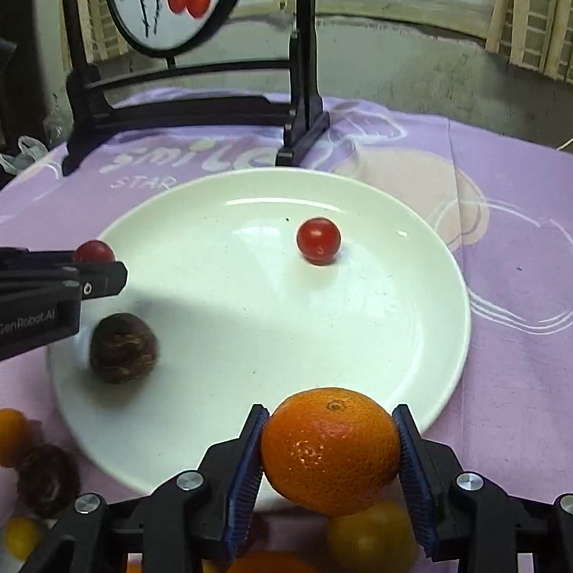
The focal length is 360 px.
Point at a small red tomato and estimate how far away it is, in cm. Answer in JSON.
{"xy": [318, 236], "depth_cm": 22.9}
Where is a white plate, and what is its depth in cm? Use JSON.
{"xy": [250, 324], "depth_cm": 21.2}
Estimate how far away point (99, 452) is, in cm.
12.8
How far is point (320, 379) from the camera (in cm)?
18.9
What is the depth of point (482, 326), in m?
0.211
